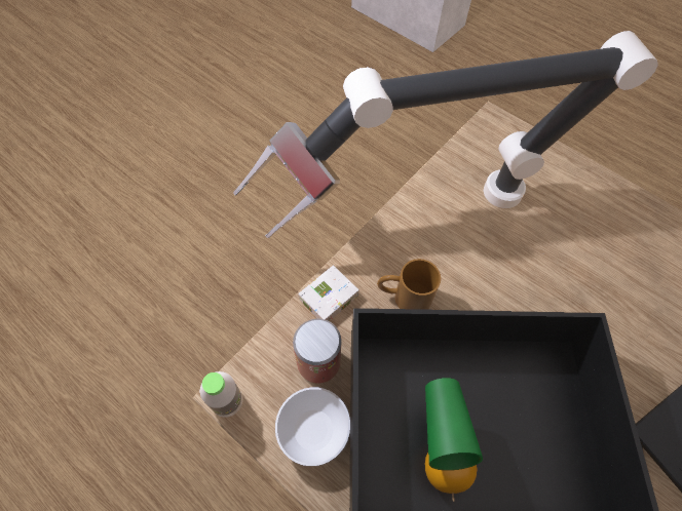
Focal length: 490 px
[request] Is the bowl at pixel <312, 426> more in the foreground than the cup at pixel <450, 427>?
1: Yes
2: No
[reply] 2
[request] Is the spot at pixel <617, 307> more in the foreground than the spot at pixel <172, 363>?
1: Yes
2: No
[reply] 1
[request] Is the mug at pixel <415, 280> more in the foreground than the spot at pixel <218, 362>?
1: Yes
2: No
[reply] 1
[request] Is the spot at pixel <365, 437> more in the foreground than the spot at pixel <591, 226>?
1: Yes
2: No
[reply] 1
